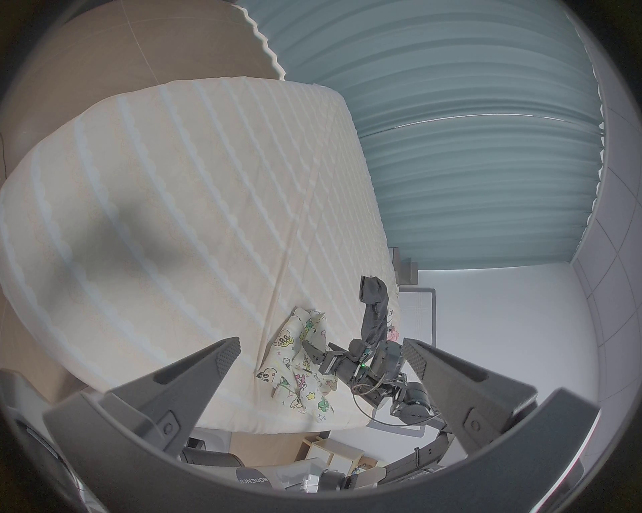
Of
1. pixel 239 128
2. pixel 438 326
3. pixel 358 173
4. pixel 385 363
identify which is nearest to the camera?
pixel 385 363

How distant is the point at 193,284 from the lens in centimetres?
22.1

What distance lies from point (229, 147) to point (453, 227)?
1.92 metres

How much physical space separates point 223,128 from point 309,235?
335mm

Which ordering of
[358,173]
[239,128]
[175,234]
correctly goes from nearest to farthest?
[175,234] → [239,128] → [358,173]

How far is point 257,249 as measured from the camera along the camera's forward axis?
33.2 cm

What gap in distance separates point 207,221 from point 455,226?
1959mm

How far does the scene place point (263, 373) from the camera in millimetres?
286

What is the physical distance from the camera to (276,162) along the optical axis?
384 millimetres

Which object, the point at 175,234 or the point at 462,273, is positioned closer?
the point at 175,234

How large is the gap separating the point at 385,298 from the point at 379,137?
1.20 m

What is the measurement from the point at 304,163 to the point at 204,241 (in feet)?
1.24

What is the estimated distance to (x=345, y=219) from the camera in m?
0.73

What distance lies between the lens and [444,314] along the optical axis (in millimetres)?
1536

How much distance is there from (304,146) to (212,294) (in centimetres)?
48.8

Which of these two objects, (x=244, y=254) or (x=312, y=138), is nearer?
(x=244, y=254)

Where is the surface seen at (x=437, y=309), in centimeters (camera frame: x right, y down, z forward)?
(126.1, 56.6, 161.2)

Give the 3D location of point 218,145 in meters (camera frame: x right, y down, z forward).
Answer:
(-0.188, -0.205, 0.255)

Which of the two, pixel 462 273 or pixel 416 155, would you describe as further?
pixel 462 273

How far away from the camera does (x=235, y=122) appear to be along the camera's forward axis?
0.28 metres

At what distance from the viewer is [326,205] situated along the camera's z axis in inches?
23.18

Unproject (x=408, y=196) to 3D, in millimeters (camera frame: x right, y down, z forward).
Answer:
(799, -551, 1436)
